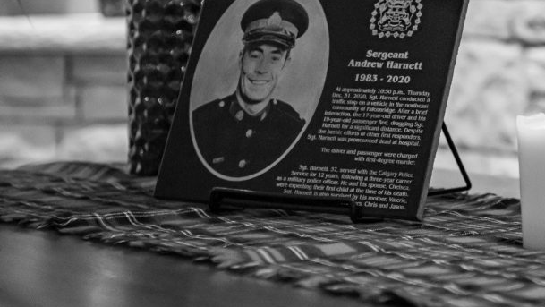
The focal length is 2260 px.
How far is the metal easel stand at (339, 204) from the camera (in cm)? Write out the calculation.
Endpoints: (209, 211), (455, 143)
Real size ≈ 19.6 cm
Size in the image = √((455 - 209)² + (211 - 143)²) = 255 px
Depth = focal length · real size / size in the image = 2260 · 19.6 / 255 = 173.7 cm
